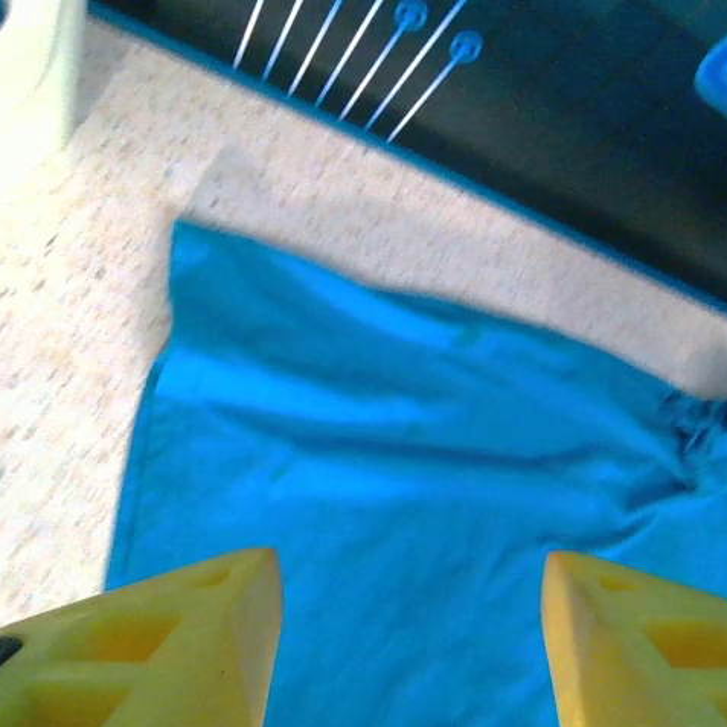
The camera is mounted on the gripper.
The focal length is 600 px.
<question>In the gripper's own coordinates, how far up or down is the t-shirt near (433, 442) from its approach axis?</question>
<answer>Down: 0.136 m</answer>
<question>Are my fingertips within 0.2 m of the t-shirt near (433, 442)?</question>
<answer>No</answer>
